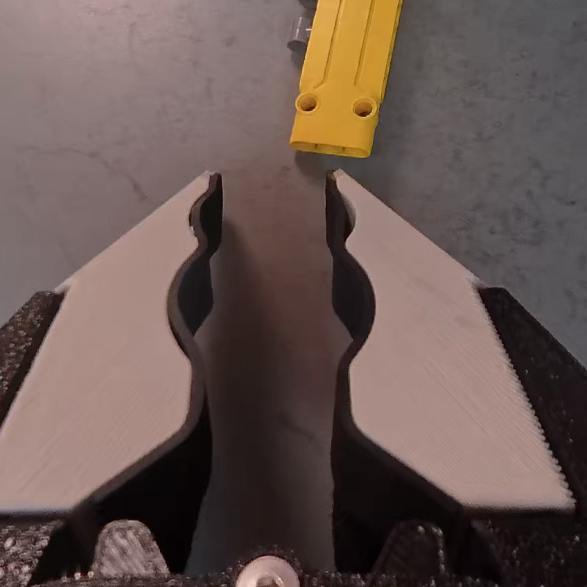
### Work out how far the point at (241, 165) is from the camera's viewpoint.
16.1cm

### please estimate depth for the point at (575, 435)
7.4cm

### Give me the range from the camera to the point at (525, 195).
16.4cm

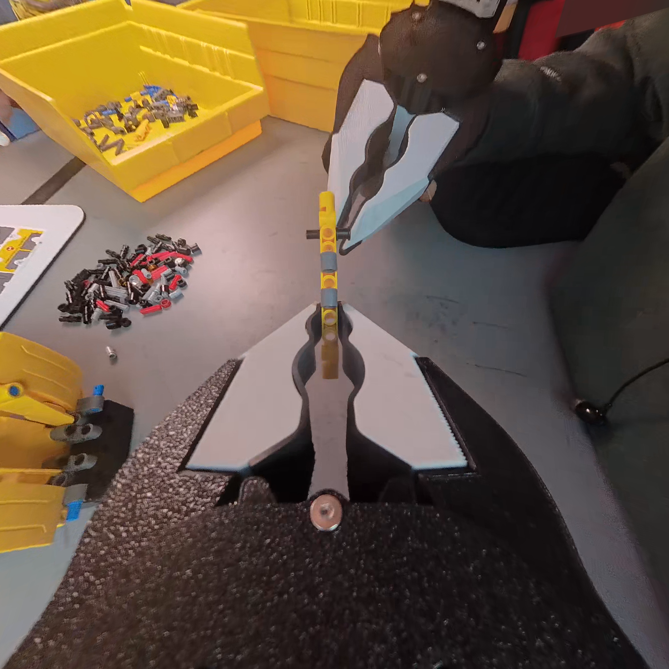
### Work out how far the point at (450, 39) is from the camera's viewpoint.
16.8cm

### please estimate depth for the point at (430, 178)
16.3cm

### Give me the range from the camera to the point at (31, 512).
12.2cm

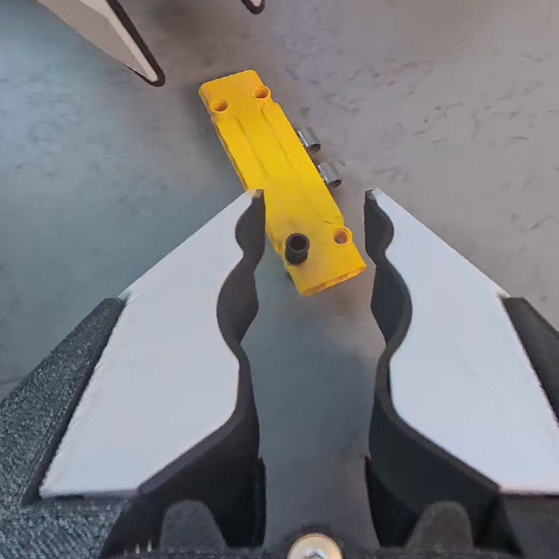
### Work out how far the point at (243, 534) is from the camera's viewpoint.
15.6cm

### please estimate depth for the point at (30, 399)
7.9cm

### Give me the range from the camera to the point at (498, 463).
6.5cm

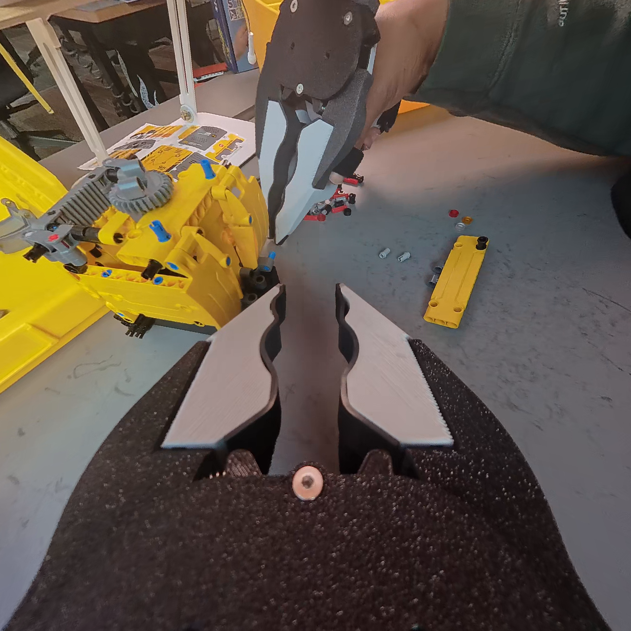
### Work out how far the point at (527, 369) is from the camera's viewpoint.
17.5cm

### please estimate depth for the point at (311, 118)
21.1cm

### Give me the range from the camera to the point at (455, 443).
6.4cm

